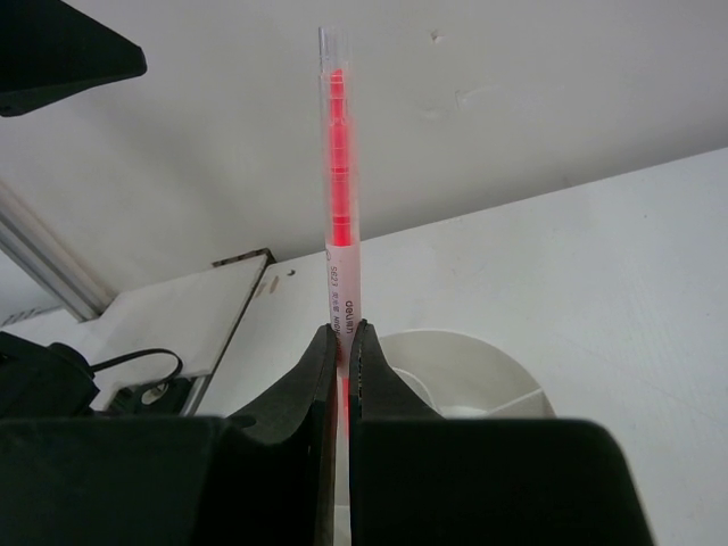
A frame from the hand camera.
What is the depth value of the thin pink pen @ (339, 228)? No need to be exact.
Roughly 13cm
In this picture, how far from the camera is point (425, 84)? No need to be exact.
Roughly 43cm
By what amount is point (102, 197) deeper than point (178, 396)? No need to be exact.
Roughly 13cm
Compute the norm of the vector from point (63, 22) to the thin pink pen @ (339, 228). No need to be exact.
Roughly 18cm
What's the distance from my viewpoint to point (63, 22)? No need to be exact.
Roughly 20cm
